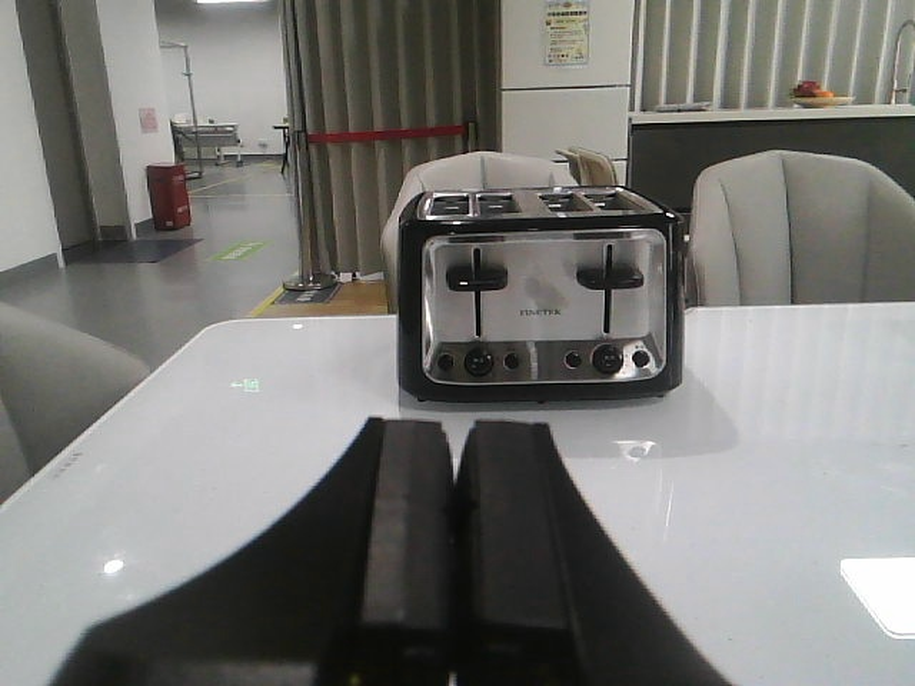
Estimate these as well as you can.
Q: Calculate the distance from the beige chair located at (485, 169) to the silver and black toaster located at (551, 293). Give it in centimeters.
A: ~102.0 cm.
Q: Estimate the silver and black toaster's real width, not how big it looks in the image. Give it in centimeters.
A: ~25.3 cm.
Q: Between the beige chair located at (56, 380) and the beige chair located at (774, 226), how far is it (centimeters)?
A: ~124.9 cm.
